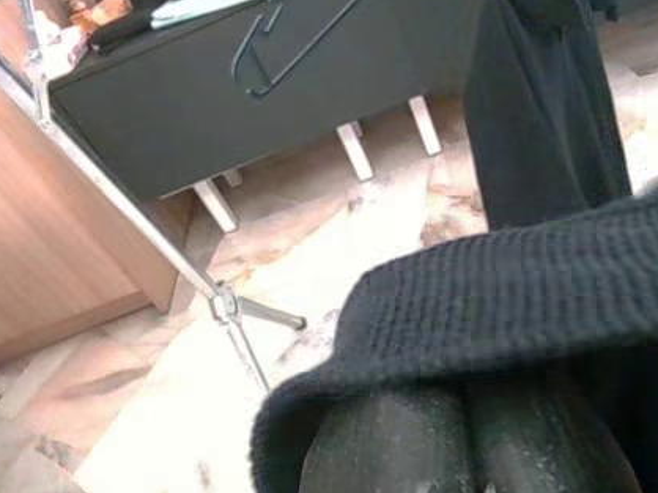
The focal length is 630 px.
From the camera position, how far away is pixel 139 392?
135.1 cm

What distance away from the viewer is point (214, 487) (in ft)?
3.560

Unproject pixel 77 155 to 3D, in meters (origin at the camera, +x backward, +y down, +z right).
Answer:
(-0.921, -0.126, -0.346)

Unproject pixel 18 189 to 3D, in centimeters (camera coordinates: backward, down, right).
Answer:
(-132.5, -11.1, -61.3)

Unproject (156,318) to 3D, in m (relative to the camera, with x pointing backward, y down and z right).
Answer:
(-1.531, 0.172, -0.402)

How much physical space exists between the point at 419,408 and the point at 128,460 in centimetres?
128.2

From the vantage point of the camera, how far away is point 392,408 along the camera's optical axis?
0.059 meters

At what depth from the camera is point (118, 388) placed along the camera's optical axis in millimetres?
1393

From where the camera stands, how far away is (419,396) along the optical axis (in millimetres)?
60

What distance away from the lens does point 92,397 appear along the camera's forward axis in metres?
1.408

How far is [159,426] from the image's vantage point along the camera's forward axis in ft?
4.105

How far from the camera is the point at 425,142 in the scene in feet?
5.159

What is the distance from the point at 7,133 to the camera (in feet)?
4.150
